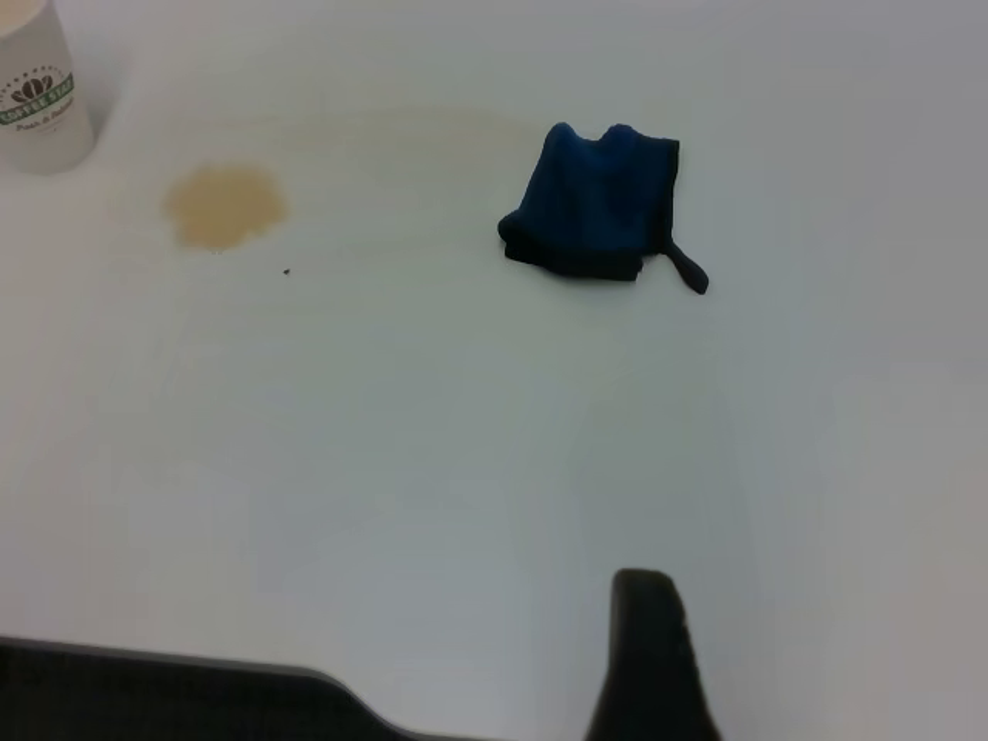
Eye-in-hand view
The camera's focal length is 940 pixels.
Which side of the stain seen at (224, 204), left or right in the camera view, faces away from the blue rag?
left
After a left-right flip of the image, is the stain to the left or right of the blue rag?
right
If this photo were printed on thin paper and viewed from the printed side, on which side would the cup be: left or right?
left
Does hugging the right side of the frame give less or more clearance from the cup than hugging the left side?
more
